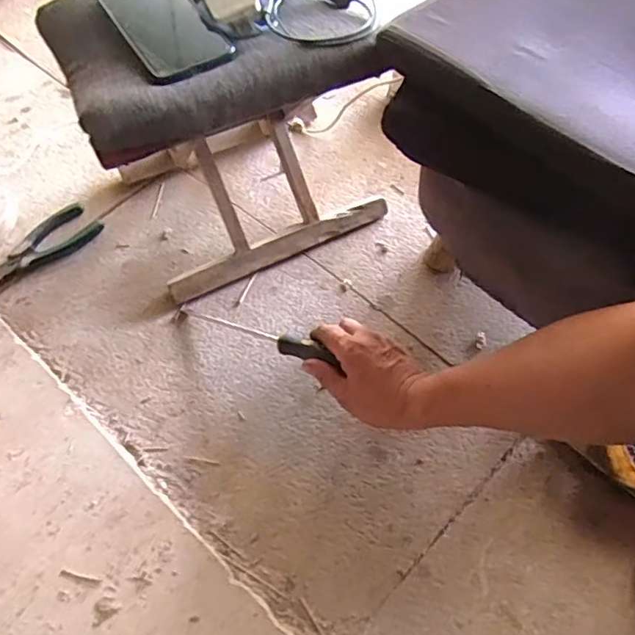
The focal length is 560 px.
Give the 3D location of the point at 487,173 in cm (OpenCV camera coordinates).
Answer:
(14.0, -11.9, 44.6)

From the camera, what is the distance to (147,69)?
1.656ft

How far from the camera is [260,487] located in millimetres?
586

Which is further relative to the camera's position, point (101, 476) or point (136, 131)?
point (101, 476)

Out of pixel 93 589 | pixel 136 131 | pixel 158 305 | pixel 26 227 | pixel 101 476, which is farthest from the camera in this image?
pixel 26 227

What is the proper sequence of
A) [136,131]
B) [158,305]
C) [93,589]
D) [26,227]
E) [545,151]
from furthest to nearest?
[26,227] > [158,305] > [93,589] > [136,131] > [545,151]

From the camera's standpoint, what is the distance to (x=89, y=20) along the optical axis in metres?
0.55

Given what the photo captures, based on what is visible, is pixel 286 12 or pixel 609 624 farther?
pixel 286 12

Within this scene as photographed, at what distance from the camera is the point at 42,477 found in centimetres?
59.9

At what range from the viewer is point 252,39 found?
0.52 meters

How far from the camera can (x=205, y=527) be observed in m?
0.57

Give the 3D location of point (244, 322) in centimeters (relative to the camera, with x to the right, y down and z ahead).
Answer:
(-8.5, 0.5, 68.3)

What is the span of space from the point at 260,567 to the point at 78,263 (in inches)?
17.27

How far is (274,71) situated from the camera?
48.7 centimetres

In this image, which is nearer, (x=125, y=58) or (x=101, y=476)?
(x=125, y=58)

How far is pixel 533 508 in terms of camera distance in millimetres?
554

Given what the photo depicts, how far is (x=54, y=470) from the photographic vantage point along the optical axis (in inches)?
23.66

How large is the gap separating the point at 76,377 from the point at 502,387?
47.1 centimetres

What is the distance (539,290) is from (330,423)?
26.0 centimetres

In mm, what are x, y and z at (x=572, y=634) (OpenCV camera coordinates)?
(226, 279, 497)

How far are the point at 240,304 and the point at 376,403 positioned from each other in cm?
24.5

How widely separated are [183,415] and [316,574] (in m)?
0.21

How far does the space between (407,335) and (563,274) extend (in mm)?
237
